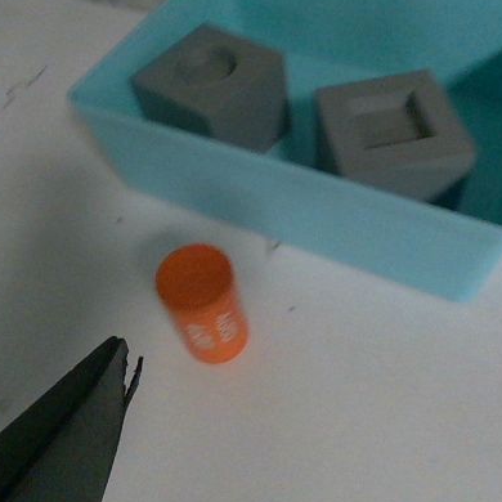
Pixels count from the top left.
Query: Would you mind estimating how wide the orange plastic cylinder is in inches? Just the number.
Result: 1.6
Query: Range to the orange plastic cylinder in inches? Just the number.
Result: 11.7
